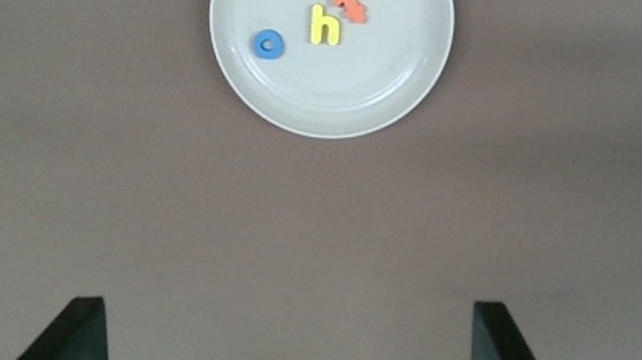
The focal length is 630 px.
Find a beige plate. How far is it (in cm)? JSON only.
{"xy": [333, 100], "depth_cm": 54.7}
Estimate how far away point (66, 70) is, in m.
0.55
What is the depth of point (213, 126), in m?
0.56
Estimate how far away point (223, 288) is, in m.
0.62
